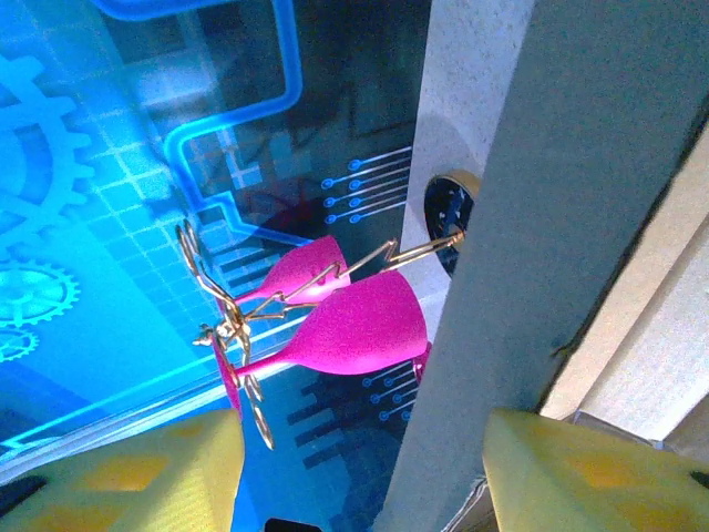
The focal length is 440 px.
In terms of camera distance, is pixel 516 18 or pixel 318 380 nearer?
pixel 516 18

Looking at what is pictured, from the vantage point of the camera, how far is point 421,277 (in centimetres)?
73.5

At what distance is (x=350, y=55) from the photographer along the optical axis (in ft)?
1.428

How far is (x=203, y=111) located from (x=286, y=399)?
60.0 cm

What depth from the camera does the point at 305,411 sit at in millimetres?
842

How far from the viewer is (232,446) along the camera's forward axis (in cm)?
8.6

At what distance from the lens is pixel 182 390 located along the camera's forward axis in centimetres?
83.7

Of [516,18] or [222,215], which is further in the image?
[222,215]

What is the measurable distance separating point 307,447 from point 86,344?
1.368 feet

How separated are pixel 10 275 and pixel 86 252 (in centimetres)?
7.9

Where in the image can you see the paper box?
(532,222)

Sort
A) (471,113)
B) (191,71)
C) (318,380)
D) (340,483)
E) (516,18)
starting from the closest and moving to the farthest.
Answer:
(516,18)
(191,71)
(471,113)
(340,483)
(318,380)

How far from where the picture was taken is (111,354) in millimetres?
660

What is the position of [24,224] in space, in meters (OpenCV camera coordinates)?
(-0.333, -0.046, 0.431)

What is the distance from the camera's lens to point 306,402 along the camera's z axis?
0.851 metres

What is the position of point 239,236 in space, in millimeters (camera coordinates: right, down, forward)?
(-156, -45, 580)

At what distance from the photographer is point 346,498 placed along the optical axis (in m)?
0.760

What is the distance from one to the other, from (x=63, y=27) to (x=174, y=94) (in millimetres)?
93
